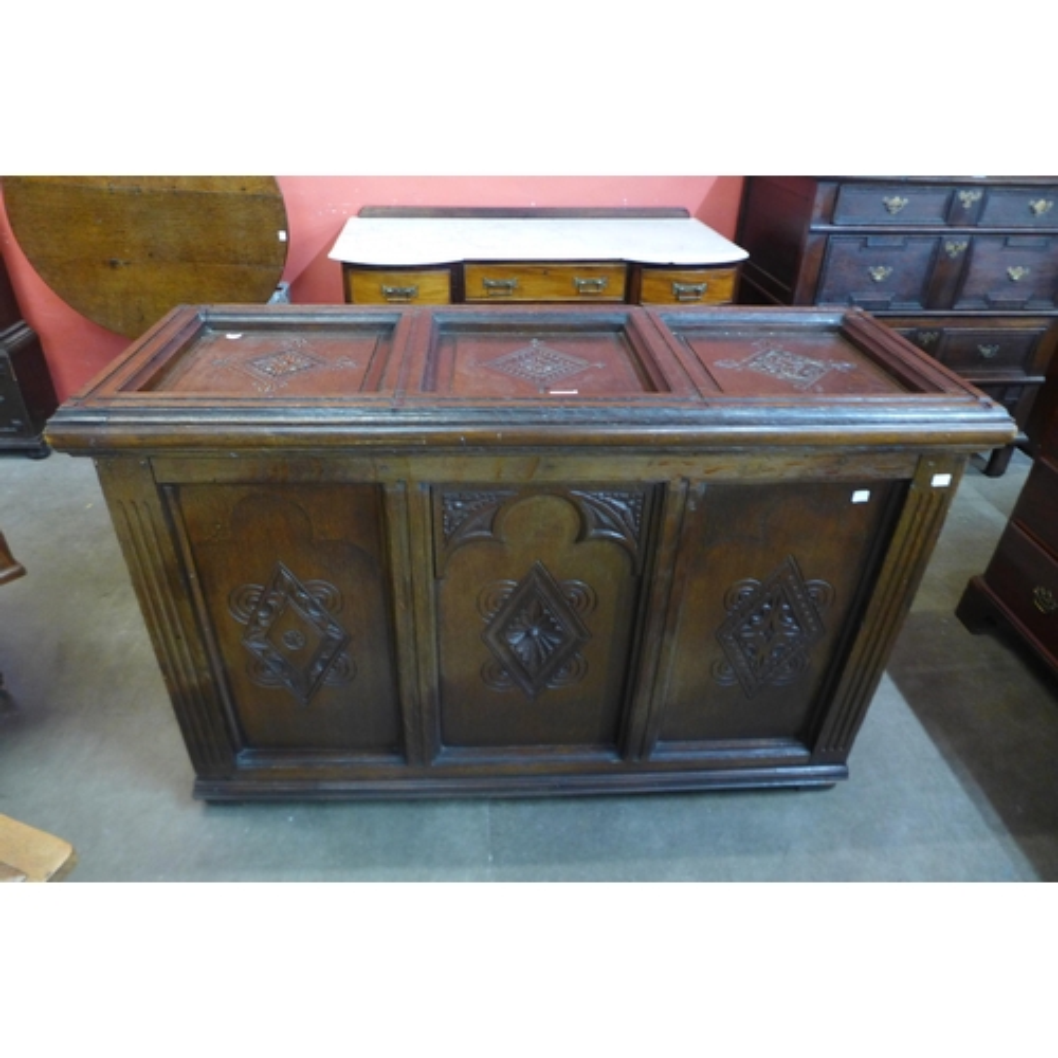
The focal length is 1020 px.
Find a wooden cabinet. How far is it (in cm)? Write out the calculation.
Location: (523, 542)
Edges: (125, 551), (938, 525)
Size in the image = √((938 − 125)² + (551 − 525)²) = 813 px
Actual size ≈ 136.6 cm
Distance = focal length × actual size ÷ size in the image = 1020 × 136.6 ÷ 813 = 171.4 cm
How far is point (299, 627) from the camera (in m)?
1.740
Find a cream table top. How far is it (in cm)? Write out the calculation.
Location: (532, 242)
Edges: (337, 242), (748, 254)
Size in the image = √((748 − 337)² + (254 − 242)²) = 411 px
Actual size ≈ 113.6 cm
Distance = focal length × actual size ÷ size in the image = 1020 × 113.6 ÷ 411 = 281.9 cm
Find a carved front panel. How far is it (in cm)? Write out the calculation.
Location: (297, 612)
Edges: (250, 487), (348, 750)
Size in the image = √((348 − 250)² + (750 − 487)²) = 281 px
Actual size ≈ 47.4 cm
Distance = focal length × actual size ÷ size in the image = 1020 × 47.4 ÷ 281 = 172.1 cm
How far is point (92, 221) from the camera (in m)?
2.768
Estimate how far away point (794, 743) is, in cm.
195.7
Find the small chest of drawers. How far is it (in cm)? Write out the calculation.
Location: (534, 259)
Edges: (331, 254), (741, 259)
Size in the image = √((741 − 331)² + (259 − 254)²) = 410 px
Actual size ≈ 109.4 cm
Distance = focal length × actual size ÷ size in the image = 1020 × 109.4 ÷ 410 = 272.2 cm
